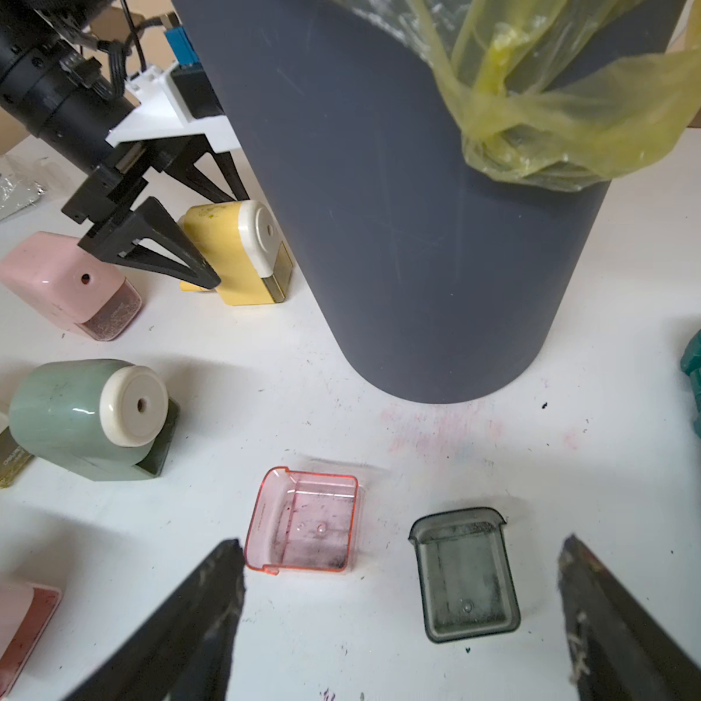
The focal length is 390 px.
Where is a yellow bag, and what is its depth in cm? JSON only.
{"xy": [576, 92], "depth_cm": 10.6}
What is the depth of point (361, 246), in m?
0.17
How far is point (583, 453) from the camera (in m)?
0.27
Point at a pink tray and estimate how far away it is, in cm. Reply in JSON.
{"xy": [302, 521], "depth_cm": 26.7}
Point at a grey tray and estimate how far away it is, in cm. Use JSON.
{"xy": [465, 576], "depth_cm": 23.7}
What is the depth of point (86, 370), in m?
0.25
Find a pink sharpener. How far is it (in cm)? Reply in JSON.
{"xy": [65, 281], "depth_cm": 31.9}
